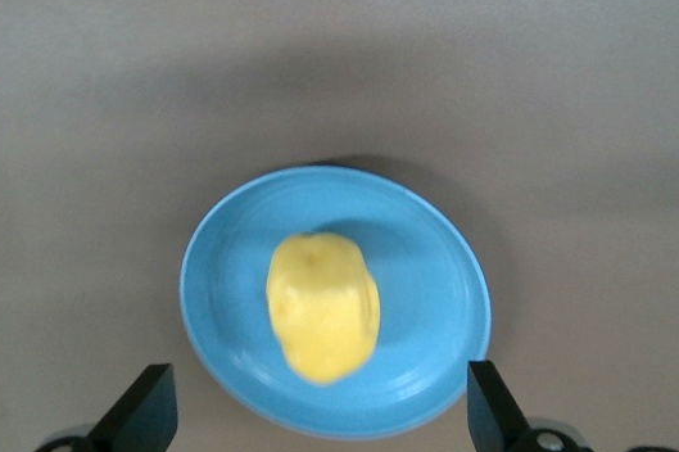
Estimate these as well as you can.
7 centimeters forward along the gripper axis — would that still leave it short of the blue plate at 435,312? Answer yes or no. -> Yes
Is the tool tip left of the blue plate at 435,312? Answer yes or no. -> Yes
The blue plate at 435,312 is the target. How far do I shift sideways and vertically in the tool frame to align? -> Right by 6.5 centimeters; down by 3.8 centimeters
